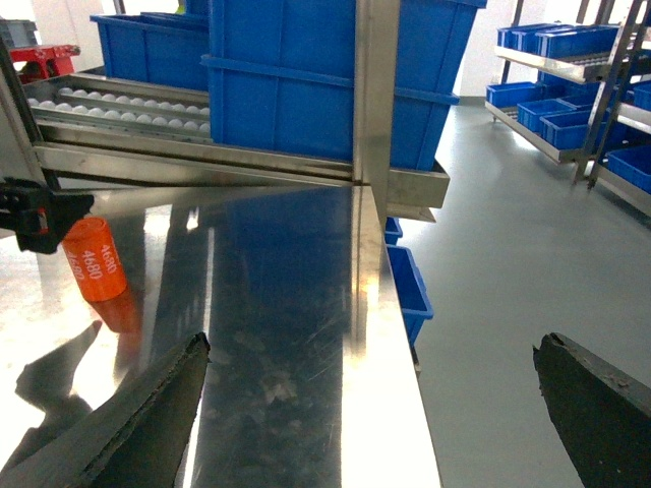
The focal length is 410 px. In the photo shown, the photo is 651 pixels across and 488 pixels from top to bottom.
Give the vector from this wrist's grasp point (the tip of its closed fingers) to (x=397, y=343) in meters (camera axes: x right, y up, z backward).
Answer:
(0.055, -0.065, -0.297)

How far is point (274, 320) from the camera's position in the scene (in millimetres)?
427

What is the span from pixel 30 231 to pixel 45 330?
0.104 meters

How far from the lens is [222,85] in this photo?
29.92 inches

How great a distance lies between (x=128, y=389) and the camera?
0.258ft

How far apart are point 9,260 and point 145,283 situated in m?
0.200

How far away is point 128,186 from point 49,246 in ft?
1.334

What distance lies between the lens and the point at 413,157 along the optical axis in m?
0.815

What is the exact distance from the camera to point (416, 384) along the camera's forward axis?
1.160 feet

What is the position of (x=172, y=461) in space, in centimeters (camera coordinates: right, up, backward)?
(-3.4, -4.4, -8.6)

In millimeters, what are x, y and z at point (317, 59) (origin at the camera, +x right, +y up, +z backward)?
(-25, 352, -731)

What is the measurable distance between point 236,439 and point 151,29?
117.6 cm

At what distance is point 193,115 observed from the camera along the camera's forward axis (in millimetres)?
1037

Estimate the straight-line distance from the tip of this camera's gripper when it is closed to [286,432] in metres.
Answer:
0.243

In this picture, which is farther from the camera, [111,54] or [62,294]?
[111,54]

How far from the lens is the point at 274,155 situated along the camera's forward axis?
2.538ft

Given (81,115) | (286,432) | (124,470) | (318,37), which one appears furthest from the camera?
(81,115)

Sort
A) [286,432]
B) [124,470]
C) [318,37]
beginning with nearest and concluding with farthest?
1. [124,470]
2. [286,432]
3. [318,37]

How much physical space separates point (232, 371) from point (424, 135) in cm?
60.9

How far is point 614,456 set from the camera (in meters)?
0.074

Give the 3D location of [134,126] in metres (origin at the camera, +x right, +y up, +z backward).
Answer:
(-0.446, 0.288, -0.915)

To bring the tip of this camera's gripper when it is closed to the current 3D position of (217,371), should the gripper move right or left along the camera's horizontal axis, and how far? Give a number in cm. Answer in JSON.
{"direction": "left", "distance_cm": 11.2}

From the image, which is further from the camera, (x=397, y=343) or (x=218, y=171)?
(x=218, y=171)

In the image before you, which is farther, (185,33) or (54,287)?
(185,33)

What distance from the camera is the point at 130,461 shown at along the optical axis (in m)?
0.072

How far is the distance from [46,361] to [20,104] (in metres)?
0.544

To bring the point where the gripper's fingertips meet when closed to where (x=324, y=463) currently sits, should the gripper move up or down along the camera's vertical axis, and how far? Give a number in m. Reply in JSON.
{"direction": "down", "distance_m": 0.128}
